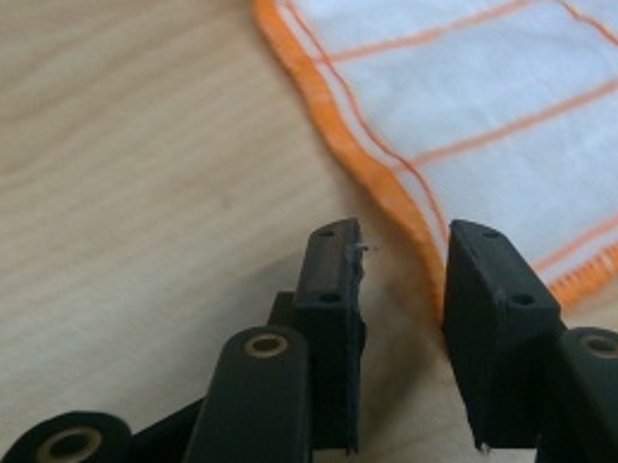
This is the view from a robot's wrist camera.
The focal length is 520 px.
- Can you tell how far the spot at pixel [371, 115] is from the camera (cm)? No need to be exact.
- It's about 14 centimetres away.
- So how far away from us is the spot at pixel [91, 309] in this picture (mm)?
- It's about 112 millimetres away.
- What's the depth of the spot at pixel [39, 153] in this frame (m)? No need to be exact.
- The spot at pixel [39, 153] sits about 0.13 metres away.
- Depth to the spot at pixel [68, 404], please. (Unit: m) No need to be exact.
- Roughly 0.10 metres from the viewpoint.
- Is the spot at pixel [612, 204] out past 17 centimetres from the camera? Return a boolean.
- False
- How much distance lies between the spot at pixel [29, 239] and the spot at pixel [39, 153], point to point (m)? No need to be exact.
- About 0.02 metres, straight-line.
